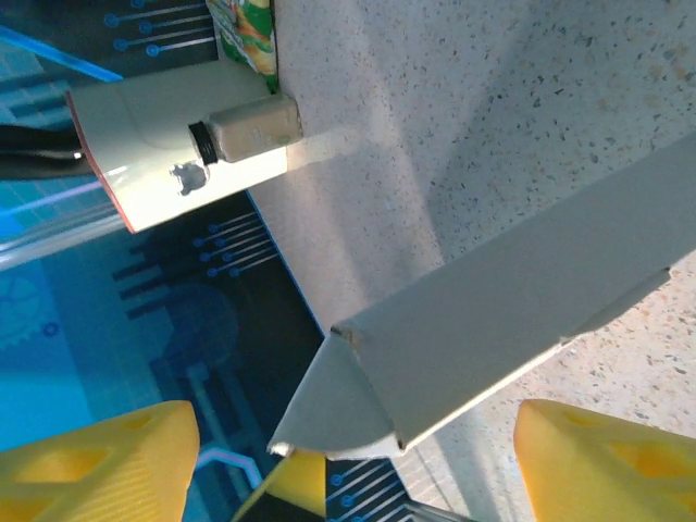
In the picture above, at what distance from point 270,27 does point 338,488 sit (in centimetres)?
68.7

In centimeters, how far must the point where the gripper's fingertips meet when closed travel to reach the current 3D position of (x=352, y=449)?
0.9

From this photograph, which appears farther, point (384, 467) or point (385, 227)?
point (384, 467)

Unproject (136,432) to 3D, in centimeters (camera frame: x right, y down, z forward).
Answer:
(-3.9, 3.0, 7.6)

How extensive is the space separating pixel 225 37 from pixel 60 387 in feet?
2.078

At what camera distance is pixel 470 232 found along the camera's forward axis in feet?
0.849

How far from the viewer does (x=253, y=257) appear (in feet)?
2.862

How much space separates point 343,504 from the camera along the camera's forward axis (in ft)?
2.336

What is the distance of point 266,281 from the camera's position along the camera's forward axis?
85.6 centimetres

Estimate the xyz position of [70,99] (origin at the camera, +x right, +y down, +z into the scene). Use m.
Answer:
(-0.289, -0.172, 0.436)

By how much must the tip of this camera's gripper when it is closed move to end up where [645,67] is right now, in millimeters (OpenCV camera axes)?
(96, -99, 45)

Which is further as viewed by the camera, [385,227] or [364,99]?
[385,227]

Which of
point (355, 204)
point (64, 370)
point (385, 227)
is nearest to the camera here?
point (385, 227)

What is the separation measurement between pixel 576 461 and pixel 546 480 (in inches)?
0.55

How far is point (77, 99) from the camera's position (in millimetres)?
434

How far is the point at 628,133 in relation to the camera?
152 mm

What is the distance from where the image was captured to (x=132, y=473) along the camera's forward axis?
6.8 cm

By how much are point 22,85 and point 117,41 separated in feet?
0.464

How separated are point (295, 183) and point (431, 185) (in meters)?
0.301

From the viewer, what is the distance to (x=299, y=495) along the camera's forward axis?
23.0 centimetres

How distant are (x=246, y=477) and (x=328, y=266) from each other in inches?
16.06

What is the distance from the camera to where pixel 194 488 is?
2.259 ft

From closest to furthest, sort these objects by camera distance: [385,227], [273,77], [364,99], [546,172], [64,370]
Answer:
1. [546,172]
2. [364,99]
3. [385,227]
4. [273,77]
5. [64,370]

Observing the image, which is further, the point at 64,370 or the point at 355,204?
the point at 64,370

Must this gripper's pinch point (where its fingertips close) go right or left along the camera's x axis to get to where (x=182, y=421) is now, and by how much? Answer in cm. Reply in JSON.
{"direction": "left", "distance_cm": 3.6}

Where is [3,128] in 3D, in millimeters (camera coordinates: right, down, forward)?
(-352, -139, 429)

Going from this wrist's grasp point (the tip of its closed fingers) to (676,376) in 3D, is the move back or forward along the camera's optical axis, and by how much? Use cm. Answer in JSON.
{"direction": "forward", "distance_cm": 8.0}
